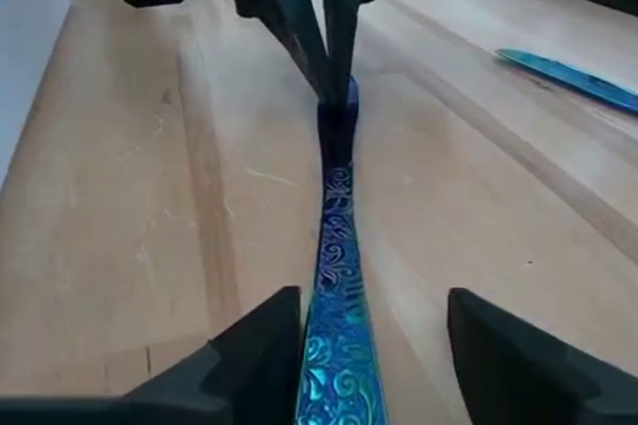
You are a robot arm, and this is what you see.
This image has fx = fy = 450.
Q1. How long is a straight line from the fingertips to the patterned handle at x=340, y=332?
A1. Roughly 0.019 metres.

